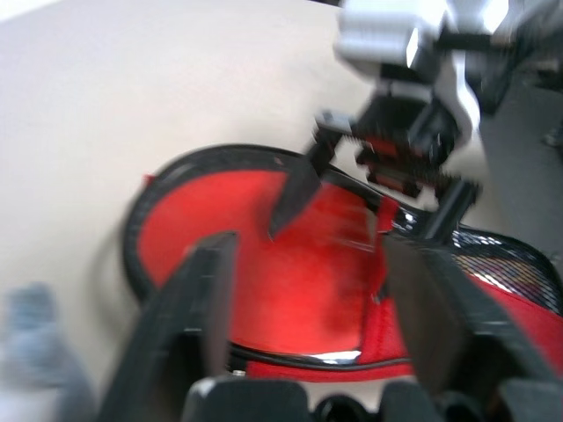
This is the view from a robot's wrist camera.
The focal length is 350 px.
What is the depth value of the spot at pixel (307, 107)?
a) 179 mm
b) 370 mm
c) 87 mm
b
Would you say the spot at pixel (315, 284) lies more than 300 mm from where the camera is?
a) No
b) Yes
a
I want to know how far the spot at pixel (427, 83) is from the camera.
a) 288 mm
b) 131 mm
b
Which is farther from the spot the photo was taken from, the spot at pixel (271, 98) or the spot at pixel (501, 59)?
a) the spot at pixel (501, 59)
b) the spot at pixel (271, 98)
b
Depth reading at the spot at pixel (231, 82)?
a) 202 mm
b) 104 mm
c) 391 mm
c
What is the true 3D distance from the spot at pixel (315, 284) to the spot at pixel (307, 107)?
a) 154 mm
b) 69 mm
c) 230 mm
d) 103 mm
c
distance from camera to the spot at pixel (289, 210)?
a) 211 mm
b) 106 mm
a
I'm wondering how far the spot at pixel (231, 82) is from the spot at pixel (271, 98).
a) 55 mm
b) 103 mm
a
